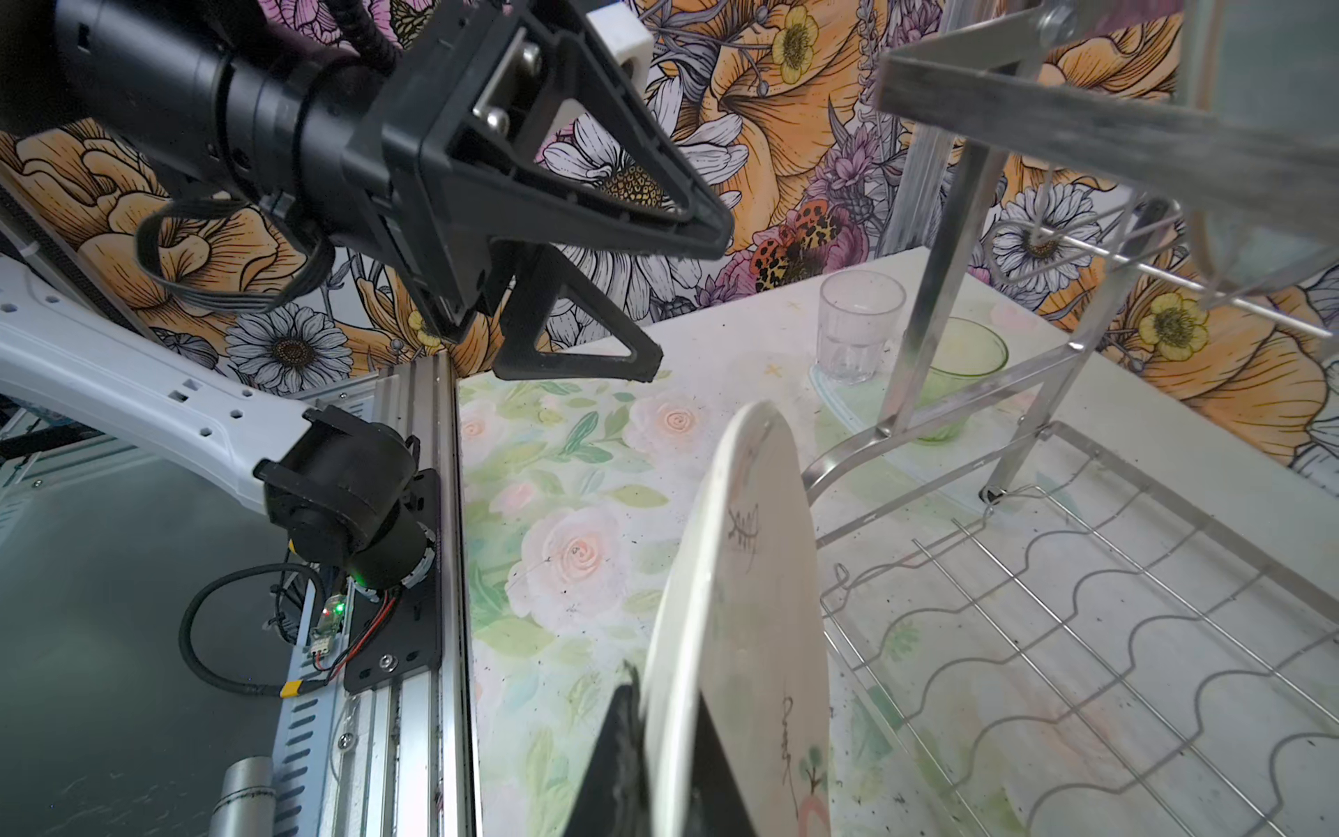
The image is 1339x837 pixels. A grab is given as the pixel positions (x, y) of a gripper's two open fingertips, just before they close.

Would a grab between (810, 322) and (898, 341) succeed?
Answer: Yes

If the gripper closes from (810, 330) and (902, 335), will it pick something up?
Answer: Yes

